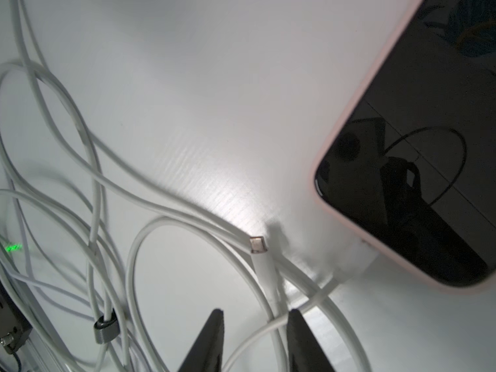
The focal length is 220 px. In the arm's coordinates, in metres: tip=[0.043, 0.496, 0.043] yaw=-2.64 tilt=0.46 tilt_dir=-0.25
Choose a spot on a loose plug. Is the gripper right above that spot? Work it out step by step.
Loose plug: pixel (257, 245)
Spot straight below the gripper: (272, 286)
Offset right in the picture ≈ -0.009 m
Offset up in the picture ≈ 0.021 m
Picture right, in the arm's axes = (cos(yaw), sin(yaw)) = (cos(-2.64), sin(-2.64)) = (-0.877, -0.481)
Picture up, in the arm's axes = (-sin(yaw), cos(yaw)) = (0.481, -0.877)
Move = offset right · picture right + offset up · picture up = -0.009 · (-0.877, -0.481) + 0.021 · (0.481, -0.877) = (0.018, -0.014) m
Goal = tip + move = (0.043, 0.496) + (0.018, -0.014) = (0.061, 0.482) m
Length of the move = √(0.018² + (-0.014)²) = 0.023 m
Lined up (within 0.02 m)? 0.023 ≥ 0.02, so no
